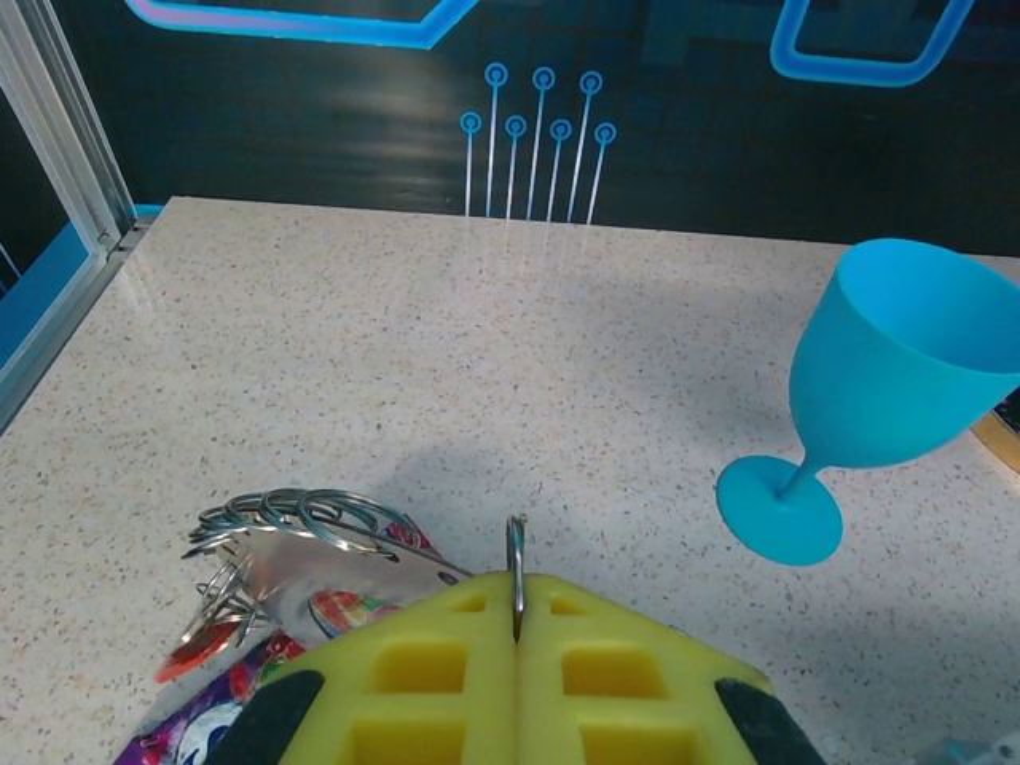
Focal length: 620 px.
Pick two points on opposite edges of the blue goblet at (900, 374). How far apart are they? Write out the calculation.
Actual size: about 18.2 cm
Endpoints: (795, 565), (966, 257)
Apparent size = sqrt((966 - 795)^2 + (565 - 257)^2) = 352 px
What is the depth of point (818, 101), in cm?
48.8
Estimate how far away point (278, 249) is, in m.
0.512
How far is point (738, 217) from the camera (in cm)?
56.3
